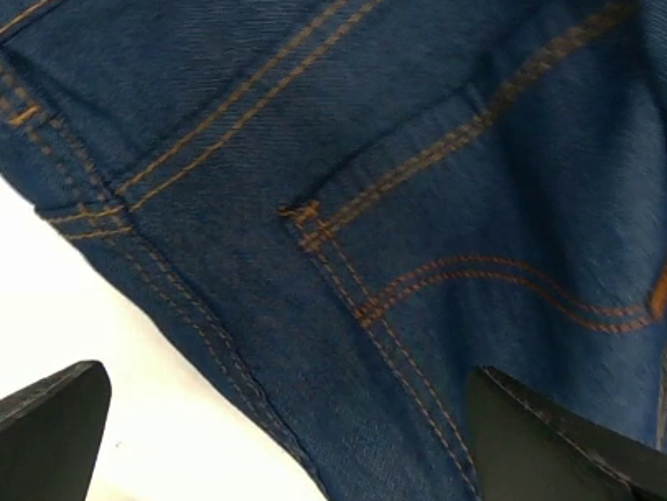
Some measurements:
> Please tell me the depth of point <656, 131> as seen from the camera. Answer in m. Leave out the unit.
0.179
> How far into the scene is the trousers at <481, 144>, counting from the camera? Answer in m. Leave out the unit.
0.202
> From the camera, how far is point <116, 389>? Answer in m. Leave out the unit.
0.231
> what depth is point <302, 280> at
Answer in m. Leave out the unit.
0.215
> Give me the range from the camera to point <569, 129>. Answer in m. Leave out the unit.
0.187
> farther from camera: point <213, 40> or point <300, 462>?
point <300, 462>
